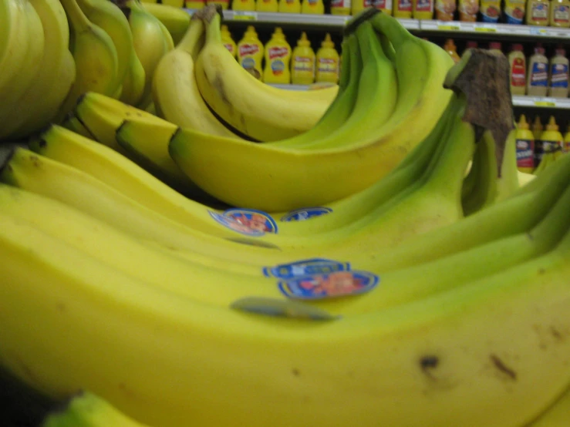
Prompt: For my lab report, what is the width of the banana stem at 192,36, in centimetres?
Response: 1.6

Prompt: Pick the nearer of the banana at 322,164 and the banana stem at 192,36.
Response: banana

